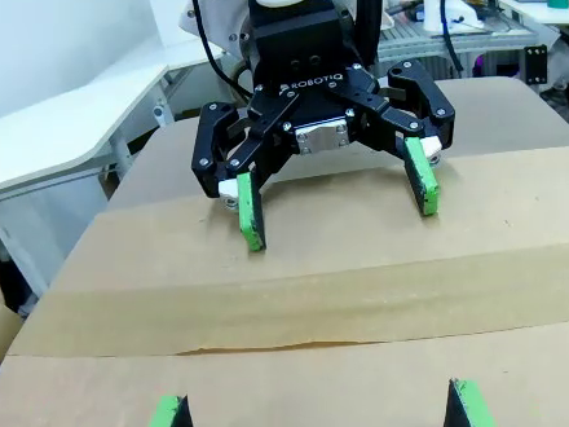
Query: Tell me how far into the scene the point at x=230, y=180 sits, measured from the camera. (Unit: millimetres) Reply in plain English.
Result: Seen from the camera, the point at x=230, y=180 lies at a depth of 253 mm.
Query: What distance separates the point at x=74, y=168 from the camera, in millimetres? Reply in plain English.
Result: The range from the camera to the point at x=74, y=168 is 794 mm.
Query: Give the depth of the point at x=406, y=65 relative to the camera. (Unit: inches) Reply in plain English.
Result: The distance from the camera to the point at x=406, y=65 is 11.0 in.
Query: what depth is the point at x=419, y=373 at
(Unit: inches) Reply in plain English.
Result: In this image, the depth of the point at x=419, y=373 is roughly 6.1 in.
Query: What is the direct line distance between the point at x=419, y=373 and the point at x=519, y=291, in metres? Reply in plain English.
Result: The direct distance between the point at x=419, y=373 and the point at x=519, y=291 works out to 0.065 m.
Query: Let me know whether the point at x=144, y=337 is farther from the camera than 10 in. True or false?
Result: False
